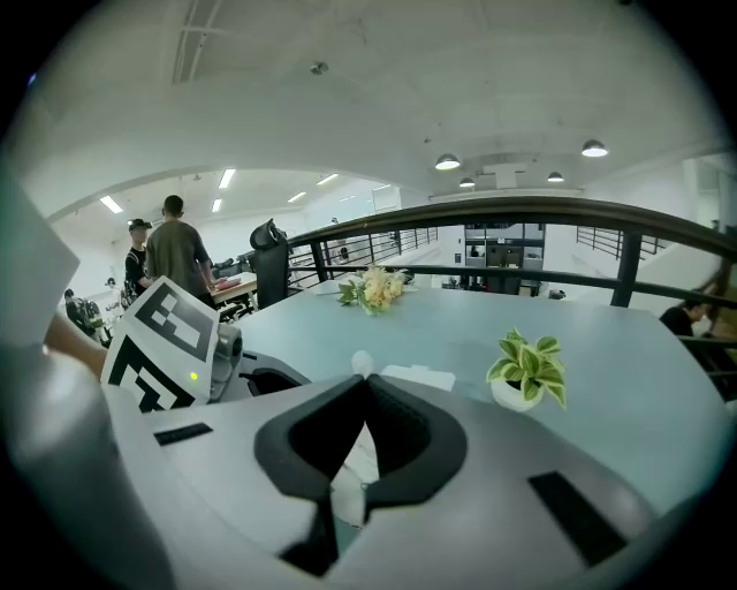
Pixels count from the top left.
> What is the distance between the camera and pixel column 493, row 247 (cm)? Roughly is fine. Number only.
567
> What is the distance between the camera and pixel column 456, row 385 (cm)? Roughly is fine. Number only.
20
> What is the distance between the camera and pixel column 460, row 207 (cm)? Roughly is fine. Number only.
48
> What is the distance between the camera and pixel column 371, row 278 (cm)? Roughly is fine. Number only.
45
> What is the distance between the camera and pixel column 235, row 363 (cm)? Roughly is fine. Number only.
12
